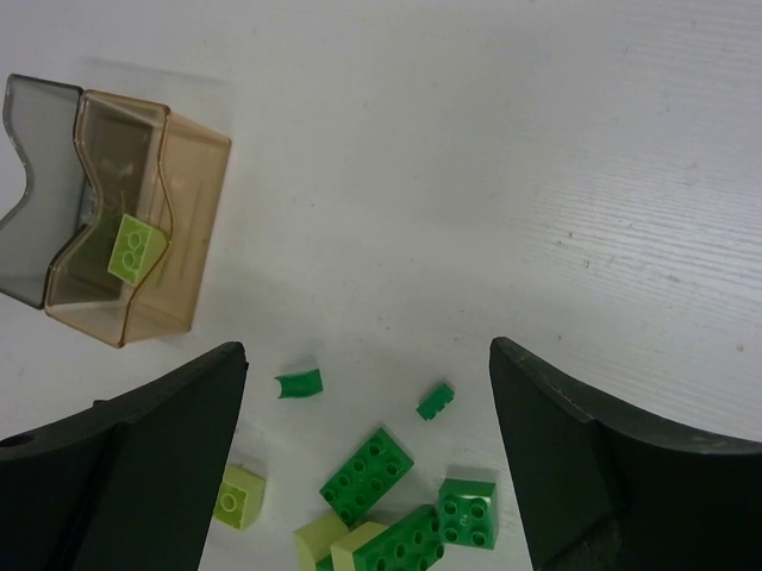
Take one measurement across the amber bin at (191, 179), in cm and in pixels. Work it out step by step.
True size ≈ 15.7 cm
Opposite edges: (108, 342), (158, 104)
Size in pixels = √((158 - 108)² + (342 - 104)²) = 243 px
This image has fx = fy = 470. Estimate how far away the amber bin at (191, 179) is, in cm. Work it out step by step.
Distance = focal length · true size / size in pixels = 470 · 15.7 / 243 = 30.4 cm
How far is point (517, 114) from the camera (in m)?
0.273
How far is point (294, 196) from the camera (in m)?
0.328
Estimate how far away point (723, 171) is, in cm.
23.7
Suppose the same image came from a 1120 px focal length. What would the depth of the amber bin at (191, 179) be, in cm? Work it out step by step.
Distance = focal length · true size / size in pixels = 1120 · 15.7 / 243 = 72.4 cm
